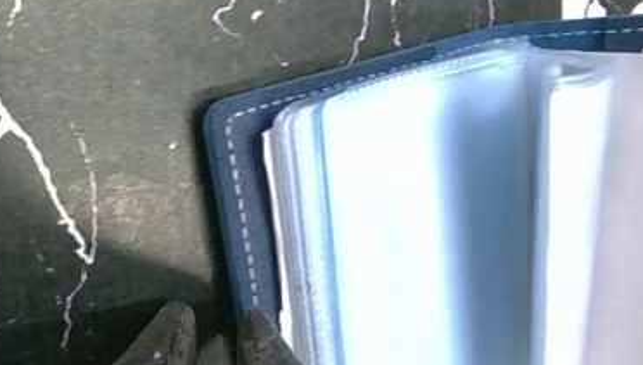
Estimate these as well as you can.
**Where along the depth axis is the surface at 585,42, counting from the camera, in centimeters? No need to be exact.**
18cm

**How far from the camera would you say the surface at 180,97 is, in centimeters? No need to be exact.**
14cm

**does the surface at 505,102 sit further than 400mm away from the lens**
no

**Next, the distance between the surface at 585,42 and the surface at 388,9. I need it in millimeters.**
47mm

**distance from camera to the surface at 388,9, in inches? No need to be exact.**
6in

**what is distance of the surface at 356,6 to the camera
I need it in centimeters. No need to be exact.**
16cm

